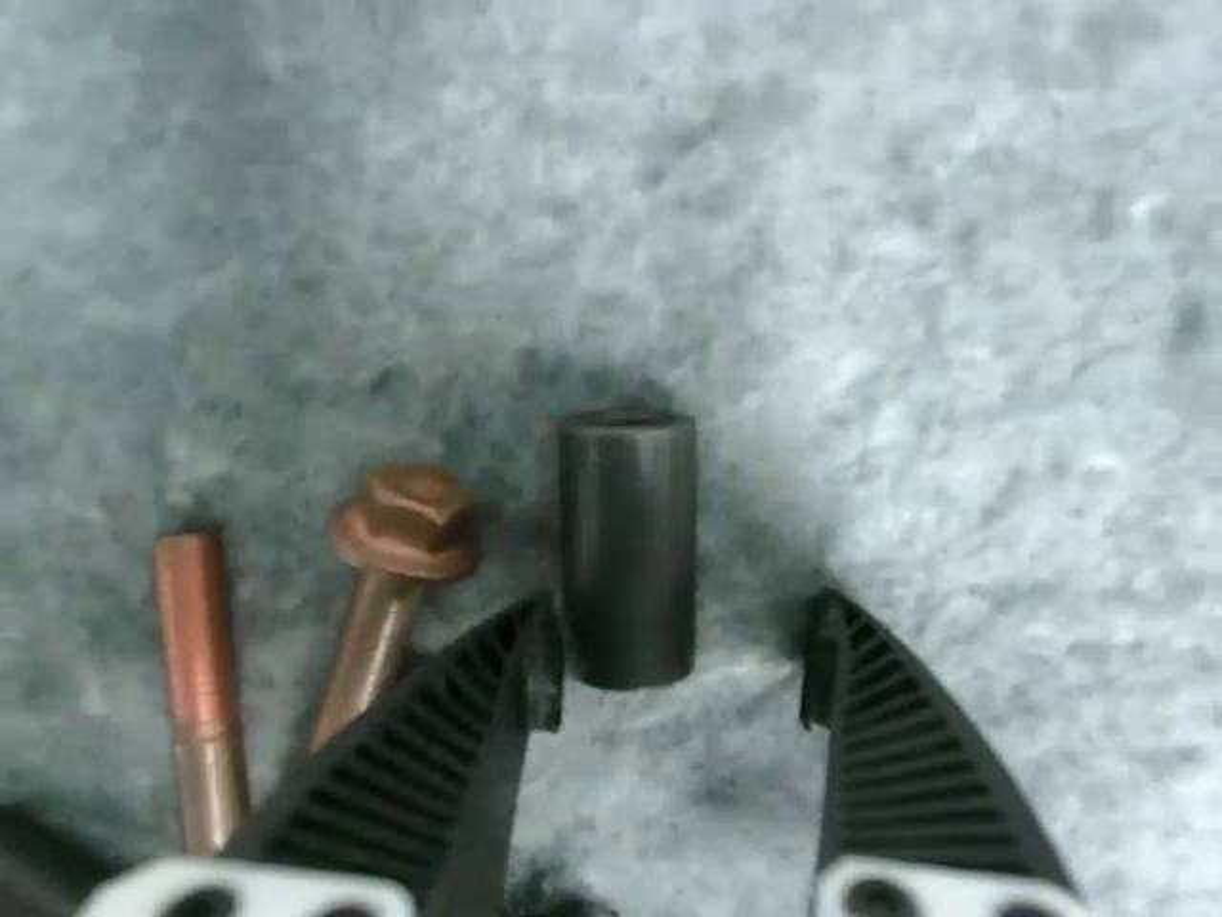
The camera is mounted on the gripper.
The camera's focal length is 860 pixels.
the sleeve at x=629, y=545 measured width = 0.7 in.
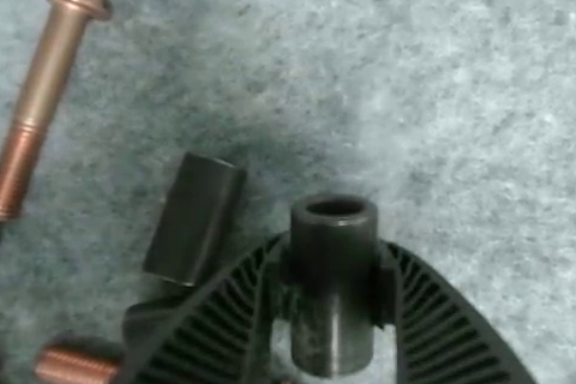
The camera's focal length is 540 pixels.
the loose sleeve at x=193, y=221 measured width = 0.7 in.
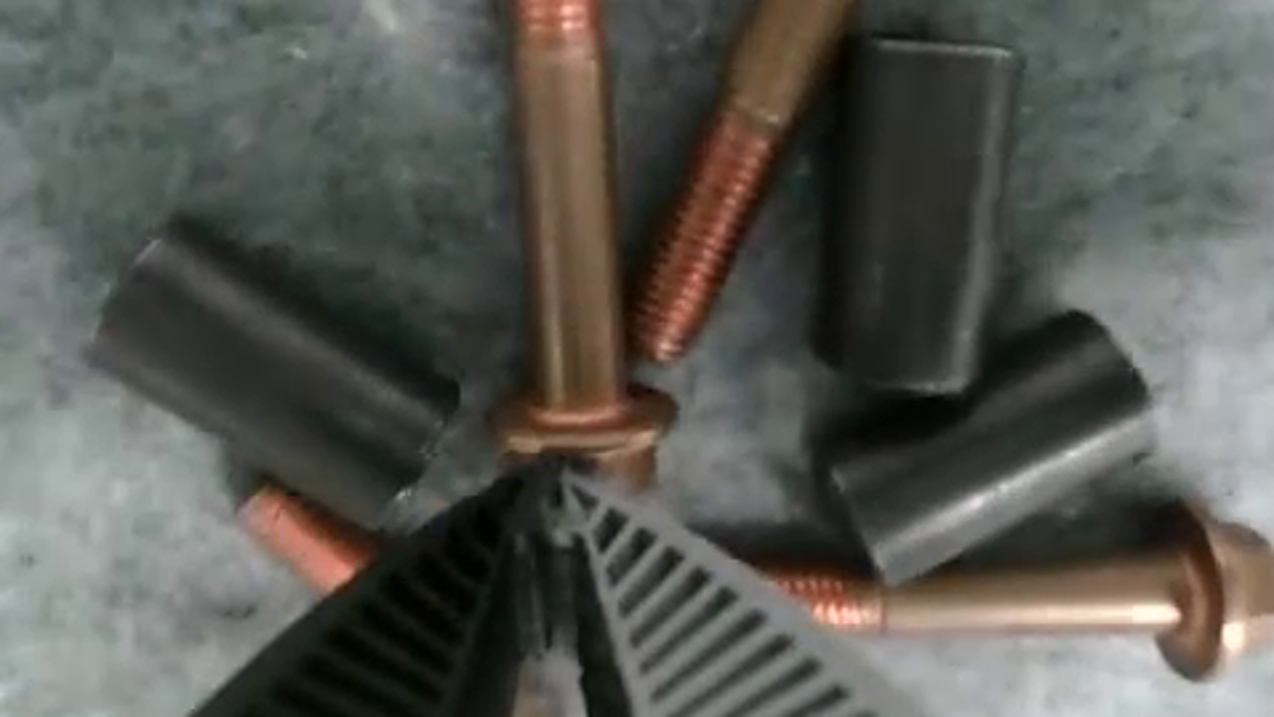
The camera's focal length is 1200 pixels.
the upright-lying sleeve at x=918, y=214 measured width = 0.7 in.
